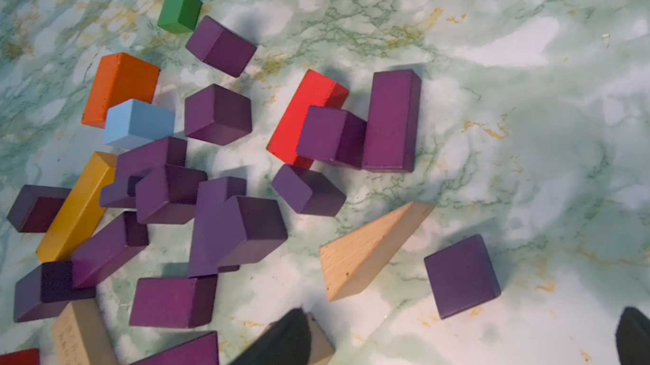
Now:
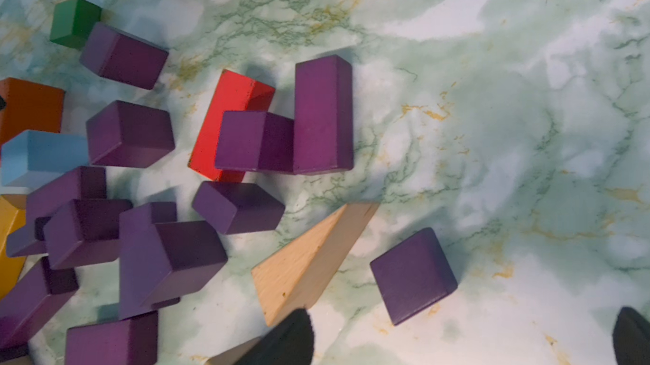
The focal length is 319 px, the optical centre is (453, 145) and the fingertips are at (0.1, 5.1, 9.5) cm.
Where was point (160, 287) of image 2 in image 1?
[234, 252]
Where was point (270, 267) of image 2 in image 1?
[337, 247]
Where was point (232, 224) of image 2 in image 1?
[305, 206]
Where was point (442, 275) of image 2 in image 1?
[487, 280]
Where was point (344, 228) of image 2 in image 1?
[405, 223]
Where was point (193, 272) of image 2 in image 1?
[260, 244]
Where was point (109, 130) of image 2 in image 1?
[204, 108]
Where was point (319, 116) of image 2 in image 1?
[391, 120]
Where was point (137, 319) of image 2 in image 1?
[203, 279]
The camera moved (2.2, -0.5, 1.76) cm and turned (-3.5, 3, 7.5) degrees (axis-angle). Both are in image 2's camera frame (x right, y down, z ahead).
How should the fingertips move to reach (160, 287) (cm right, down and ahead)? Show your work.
In image 1: (234, 252)
Lens distortion: small
With the camera's turn undone = (234, 252) rotated by (3.5, -3, -7.5) degrees = (229, 263)
Parallax in x = 229 - 160 = 69 px
Pixels from centre = 229 - 453 = -224 px
Depth = (focal length × move right - pixels from centre × move ahead) / parallax = (319 × 2.2 - (-224) × 1.76) / 69 = (701.8 - (-394.24)) / 69 = 1096.04 / 69 = 15.9 cm
Right of the camera ≈ -14.7 cm
Down from the camera ≈ 6.7 cm
Offset = (right, down, depth) - fingertips = (-14.7, 6.7, 15.9) - (0.1, 5.1, 9.5) = (-14.8, 1.6, 6.4) cm
Between the fingers? no
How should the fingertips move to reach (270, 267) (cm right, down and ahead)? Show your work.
In image 1: (337, 247)
Lens distortion: small
With the camera's turn undone = (337, 247) rotated by (3.5, -3, -7.5) degrees = (333, 243)
Parallax in x = 333 - 270 = 63 px
Pixels from centre = 333 - 453 = -120 px
Depth = (focal length × move right - pixels from centre × move ahead) / parallax = (319 × 2.2 - (-120) × 1.76) / 63 = (701.8 - (-211.2)) / 63 = 913 / 63 = 14.5 cm
Right of the camera ≈ -8.4 cm
Down from the camera ≈ 5.2 cm
Offset = (right, down, depth) - fingertips = (-8.4, 5.2, 14.5) - (0.1, 5.1, 9.5) = (-8.5, 0.1, 5.0) cm
Between the fingers? no
